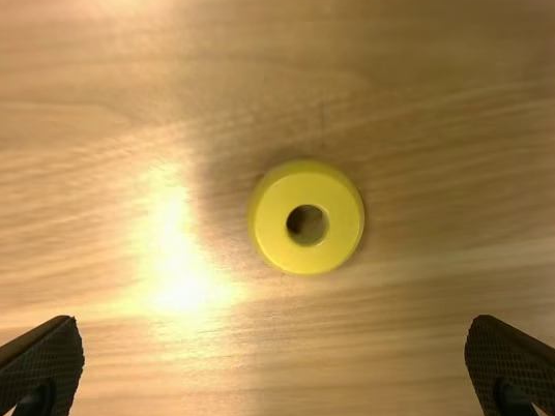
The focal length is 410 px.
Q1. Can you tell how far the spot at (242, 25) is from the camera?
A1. 16.4 centimeters

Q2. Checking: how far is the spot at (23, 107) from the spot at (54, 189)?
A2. 3.8 centimeters

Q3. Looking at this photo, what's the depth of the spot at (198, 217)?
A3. 18.2 centimeters

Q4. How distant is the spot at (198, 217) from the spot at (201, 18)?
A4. 8.4 centimeters

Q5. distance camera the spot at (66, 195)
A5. 17.9 centimeters

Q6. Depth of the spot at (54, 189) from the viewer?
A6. 17.8 centimeters

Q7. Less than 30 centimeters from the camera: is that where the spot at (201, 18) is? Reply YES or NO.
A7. YES

